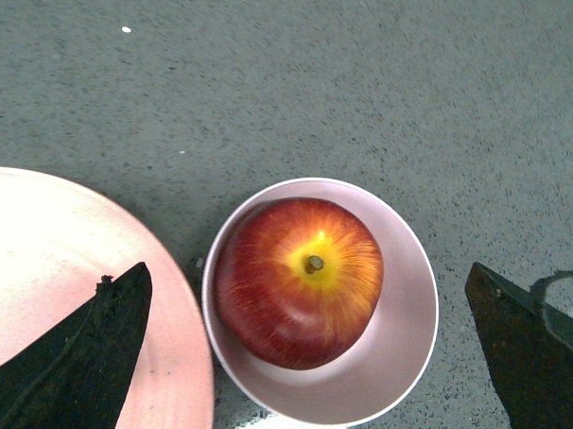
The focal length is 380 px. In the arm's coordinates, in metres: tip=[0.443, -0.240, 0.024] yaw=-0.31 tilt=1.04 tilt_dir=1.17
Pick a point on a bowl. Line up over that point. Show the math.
Bowl: pixel (357, 386)
Going straight down, the gripper lands at: (270, 323)
Offset right in the image ≈ 0.054 m
Offset up in the image ≈ -0.018 m
Image right, in the arm's axes = (cos(yaw), sin(yaw)) = (cos(-0.31), sin(-0.31)) = (0.952, -0.305)
Image up, in the arm's axes = (-sin(yaw), cos(yaw)) = (0.305, 0.952)
Move = offset right × image right + offset up × image up = 0.054 × (0.952, -0.305) + (-0.018) × (0.305, 0.952) = (0.046, -0.034) m
New position = tip + move = (0.443, -0.240) + (0.046, -0.034) = (0.489, -0.274) m
Length of the move = √(0.046² + (-0.034)²) = 0.057 m
Lined up already (within 0.02 m)? 0.057 ≥ 0.02, so no
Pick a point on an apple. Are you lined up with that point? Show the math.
Apple: pixel (299, 277)
Going straight down, the gripper lands at: (270, 323)
Offset right in the image ≈ 0.011 m
Offset up in the image ≈ 0.017 m
Image right, in the arm's axes = (cos(yaw), sin(yaw)) = (cos(-0.31), sin(-0.31)) = (0.952, -0.305)
Image up, in the arm's axes = (-sin(yaw), cos(yaw)) = (0.305, 0.952)
Move = offset right × image right + offset up × image up = 0.011 × (0.952, -0.305) + 0.017 × (0.305, 0.952) = (0.016, 0.013) m
New position = tip + move = (0.443, -0.240) + (0.016, 0.013) = (0.459, -0.227) m
Length of the move = √(0.016² + 0.013²) = 0.021 m
Lined up (within 0.02 m)? 0.021 ≥ 0.02, so no
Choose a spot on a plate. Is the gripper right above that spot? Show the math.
Plate: pixel (46, 235)
Going straight down, the gripper lands at: (270, 323)
Offset right in the image ≈ -0.112 m
Offset up in the image ≈ 0.048 m
Image right, in the arm's axes = (cos(yaw), sin(yaw)) = (cos(-0.31), sin(-0.31)) = (0.952, -0.305)
Image up, in the arm's axes = (-sin(yaw), cos(yaw)) = (0.305, 0.952)
Move = offset right × image right + offset up × image up = -0.112 × (0.952, -0.305) + 0.048 × (0.305, 0.952) = (-0.092, 0.080) m
New position = tip + move = (0.443, -0.240) + (-0.092, 0.080) = (0.351, -0.160) m
Length of the move = √((-0.092)² + 0.080²) = 0.122 m
Lined up (within 0.02 m)? 0.122 ≥ 0.02, so no
